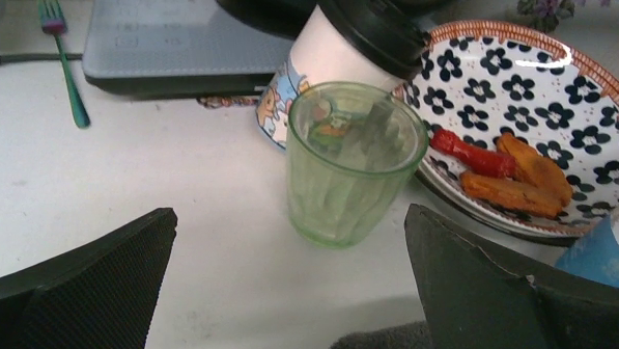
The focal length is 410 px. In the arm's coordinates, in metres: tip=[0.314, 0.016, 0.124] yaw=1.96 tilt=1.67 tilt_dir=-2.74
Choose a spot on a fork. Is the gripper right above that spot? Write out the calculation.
Fork: pixel (53, 21)
Going straight down, the gripper lands at: (259, 347)
Gap right in the picture: about -0.235 m
Gap up in the picture: about 0.315 m
Picture right, in the arm's axes = (cos(yaw), sin(yaw)) = (cos(1.96), sin(1.96)) = (-0.379, 0.925)
Picture up, in the arm's axes = (-sin(yaw), cos(yaw)) = (-0.925, -0.379)
Move = gap right * picture right + gap up * picture up = -0.235 * (-0.379, 0.925) + 0.315 * (-0.925, -0.379) = (-0.202, -0.337) m
Target = tip + move = (0.314, 0.016) + (-0.202, -0.337) = (0.112, -0.321) m
Length of the move = sqrt((-0.202)^2 + (-0.337)^2) = 0.393 m
Lined up (within 0.02 m)? 0.393 >= 0.02, so no
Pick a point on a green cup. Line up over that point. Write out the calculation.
Green cup: pixel (357, 142)
Going straight down, the gripper lands at: (259, 347)
Gap right in the picture: about 0.060 m
Gap up in the picture: about 0.126 m
Picture right, in the arm's axes = (cos(yaw), sin(yaw)) = (cos(1.96), sin(1.96)) = (-0.379, 0.925)
Picture up, in the arm's axes = (-sin(yaw), cos(yaw)) = (-0.925, -0.379)
Move = gap right * picture right + gap up * picture up = 0.060 * (-0.379, 0.925) + 0.126 * (-0.925, -0.379) = (-0.139, 0.008) m
Target = tip + move = (0.314, 0.016) + (-0.139, 0.008) = (0.175, 0.024) m
Length of the move = sqrt((-0.139)^2 + 0.008^2) = 0.139 m
Lined up already (within 0.02 m)? 0.139 >= 0.02, so no
